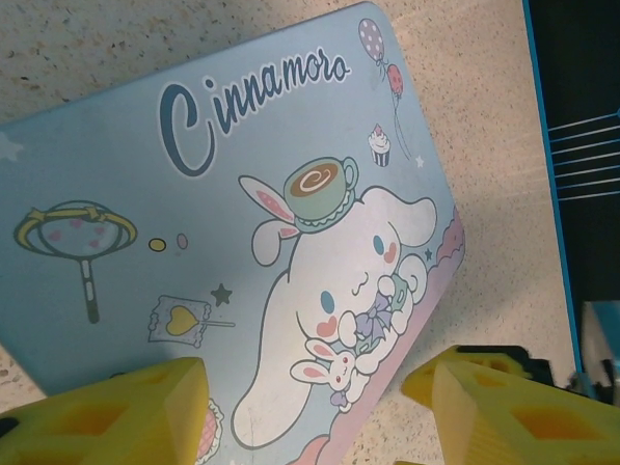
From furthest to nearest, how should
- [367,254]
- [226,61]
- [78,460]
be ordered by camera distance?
[367,254], [226,61], [78,460]

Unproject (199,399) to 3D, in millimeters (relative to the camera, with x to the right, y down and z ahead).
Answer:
(-24, 37, 89)

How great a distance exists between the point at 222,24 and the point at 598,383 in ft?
0.779

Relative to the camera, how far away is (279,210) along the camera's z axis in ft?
0.392

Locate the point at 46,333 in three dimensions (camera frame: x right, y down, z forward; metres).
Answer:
(-0.051, 0.020, 0.078)

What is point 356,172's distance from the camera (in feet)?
0.472

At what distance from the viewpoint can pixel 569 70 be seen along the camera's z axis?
0.599 m

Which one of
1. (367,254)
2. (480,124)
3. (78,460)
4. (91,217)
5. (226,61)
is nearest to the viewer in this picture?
(78,460)

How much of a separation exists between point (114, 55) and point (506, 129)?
44.2cm

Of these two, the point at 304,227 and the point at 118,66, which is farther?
the point at 118,66

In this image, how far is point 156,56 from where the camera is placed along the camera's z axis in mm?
179

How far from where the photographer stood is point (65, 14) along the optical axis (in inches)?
6.12

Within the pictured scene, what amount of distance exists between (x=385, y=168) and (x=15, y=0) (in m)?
0.148

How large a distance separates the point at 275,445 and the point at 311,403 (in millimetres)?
16

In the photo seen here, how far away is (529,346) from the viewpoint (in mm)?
463

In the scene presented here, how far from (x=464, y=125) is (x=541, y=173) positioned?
9.20 inches

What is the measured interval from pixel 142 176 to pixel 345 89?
82mm

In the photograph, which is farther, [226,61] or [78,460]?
[226,61]

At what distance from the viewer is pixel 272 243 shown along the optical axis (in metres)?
0.117

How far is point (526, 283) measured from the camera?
47.4cm

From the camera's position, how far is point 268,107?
11.9 cm

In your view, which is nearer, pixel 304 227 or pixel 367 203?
pixel 304 227

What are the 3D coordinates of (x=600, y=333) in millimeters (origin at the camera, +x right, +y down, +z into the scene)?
(116, 40, 159)
